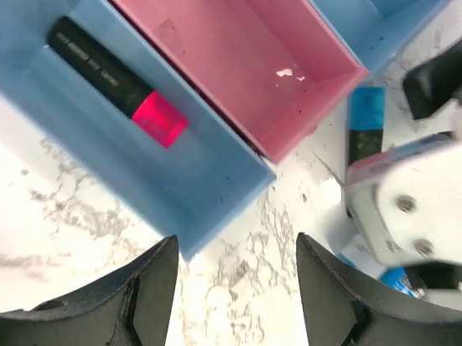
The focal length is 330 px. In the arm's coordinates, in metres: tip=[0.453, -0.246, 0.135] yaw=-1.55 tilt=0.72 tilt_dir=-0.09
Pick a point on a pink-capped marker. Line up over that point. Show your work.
Pink-capped marker: pixel (118, 79)
Going straight down, the gripper lands at: (230, 221)
Offset right in the image ≈ -0.071 m
Offset up in the image ≈ 0.088 m
Image right, in the arm's axes = (cos(yaw), sin(yaw)) = (cos(-1.55), sin(-1.55)) = (0.021, -1.000)
Image up, in the arm's axes = (-sin(yaw), cos(yaw)) = (1.000, 0.021)
Move = offset right * image right + offset up * image up = -0.071 * (0.021, -1.000) + 0.088 * (1.000, 0.021) = (0.087, 0.073) m
New position = tip + move = (0.453, -0.246) + (0.087, 0.073) = (0.540, -0.173) m
Length of the move = sqrt(0.087^2 + 0.073^2) = 0.114 m
Lined up already (within 0.02 m)? 0.114 >= 0.02, so no
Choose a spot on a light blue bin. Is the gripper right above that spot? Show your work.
Light blue bin: pixel (193, 175)
Going straight down, the gripper lands at: (230, 221)
Offset right in the image ≈ -0.024 m
Offset up in the image ≈ 0.020 m
Image right, in the arm's axes = (cos(yaw), sin(yaw)) = (cos(-1.55), sin(-1.55)) = (0.021, -1.000)
Image up, in the arm's axes = (-sin(yaw), cos(yaw)) = (1.000, 0.021)
Move = offset right * image right + offset up * image up = -0.024 * (0.021, -1.000) + 0.020 * (1.000, 0.021) = (0.019, 0.024) m
New position = tip + move = (0.453, -0.246) + (0.019, 0.024) = (0.472, -0.222) m
Length of the move = sqrt(0.019^2 + 0.024^2) = 0.031 m
Lined up (within 0.02 m)? 0.031 >= 0.02, so no
